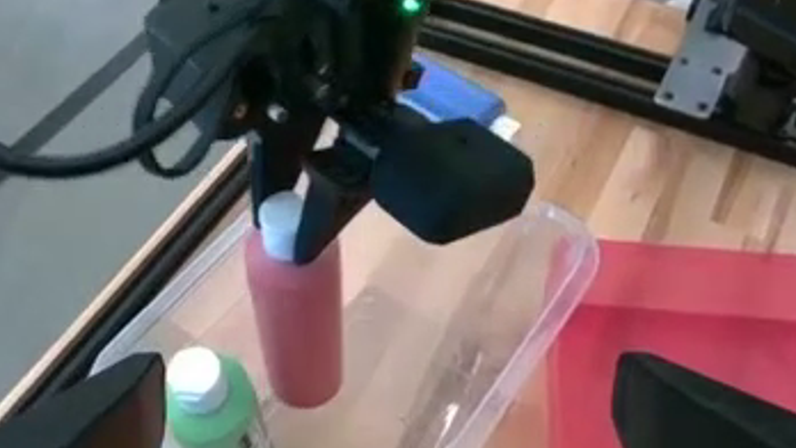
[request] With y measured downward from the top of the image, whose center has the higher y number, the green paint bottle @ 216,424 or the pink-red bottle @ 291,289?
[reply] the green paint bottle
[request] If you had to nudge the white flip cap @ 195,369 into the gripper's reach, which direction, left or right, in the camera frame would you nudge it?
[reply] right
